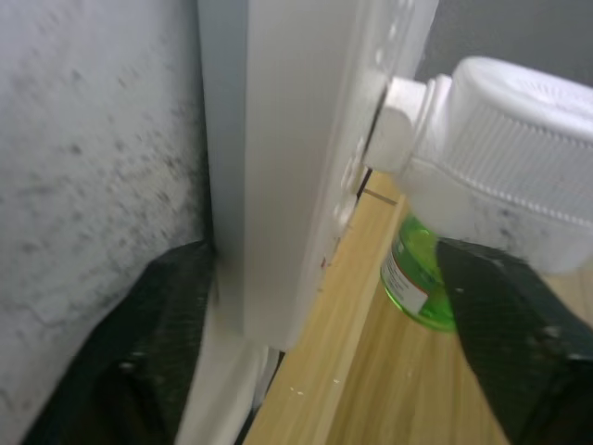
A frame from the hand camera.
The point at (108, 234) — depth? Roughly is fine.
around 3 in
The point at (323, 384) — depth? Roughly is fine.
around 12 in
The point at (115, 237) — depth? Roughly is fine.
around 3 in
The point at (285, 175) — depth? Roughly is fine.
around 3 in
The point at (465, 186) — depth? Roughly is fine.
around 3 in
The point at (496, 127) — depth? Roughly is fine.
around 3 in
